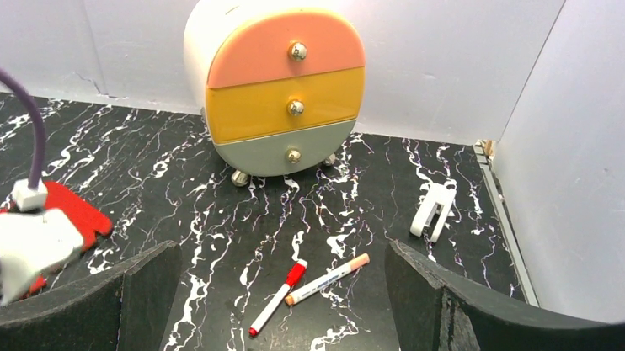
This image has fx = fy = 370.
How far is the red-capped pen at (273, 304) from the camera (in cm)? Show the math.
Physical span ~ 11.0 cm
Edges: (251, 336), (304, 261)
Span in pixels = sqrt((304 - 251)**2 + (336 - 261)**2) = 92 px
Distance = focal length * physical span / span in pixels = 370 * 11.0 / 92 = 44.2 cm
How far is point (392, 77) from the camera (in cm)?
64.6
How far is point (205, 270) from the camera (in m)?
0.455
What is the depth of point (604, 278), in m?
0.380
